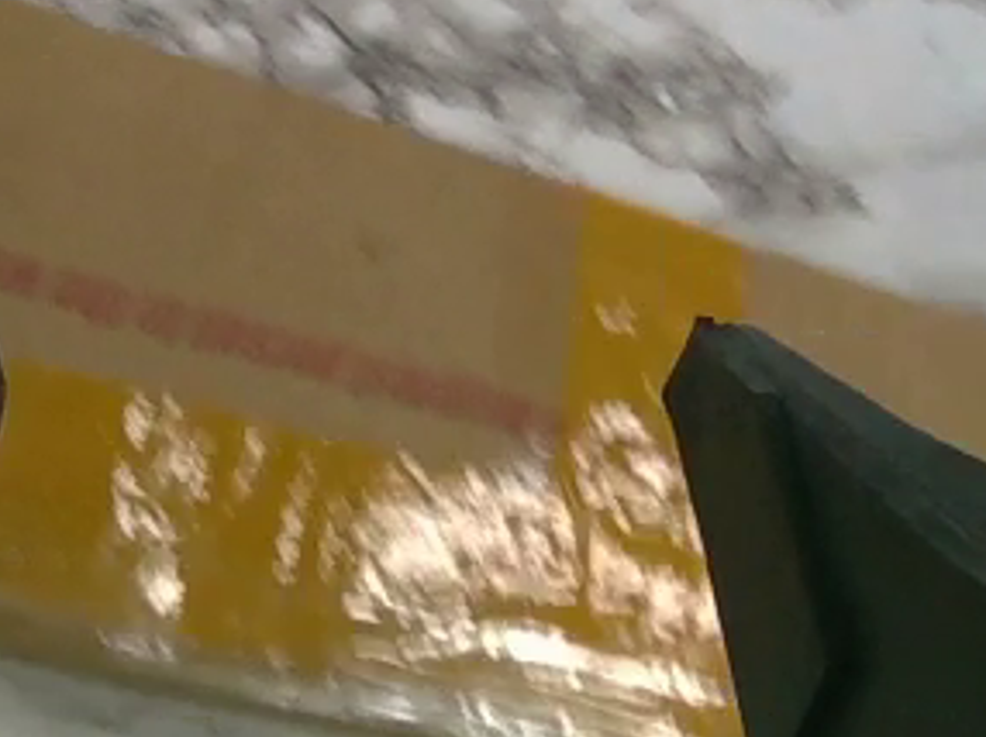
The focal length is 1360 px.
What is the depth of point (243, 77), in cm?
28.2
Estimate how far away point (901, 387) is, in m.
0.32
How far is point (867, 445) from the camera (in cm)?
10.3
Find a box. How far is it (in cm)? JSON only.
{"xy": [339, 466], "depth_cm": 27.0}
